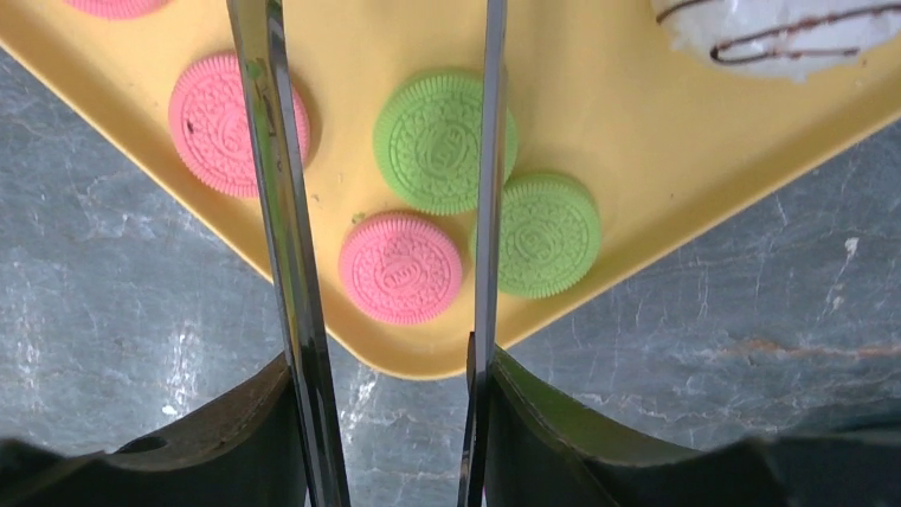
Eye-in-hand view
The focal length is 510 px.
[INFO] the pink macaron at (208, 123) distance (gripper tips): 0.090 m.
[INFO] the white iced donut lateral side vs the fingertips: Right.
[INFO] jaw tip to the yellow tray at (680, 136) distance: 0.111 m.
[INFO] the white iced donut forward separation from the gripper tips along the gripper's axis: 0.037 m.
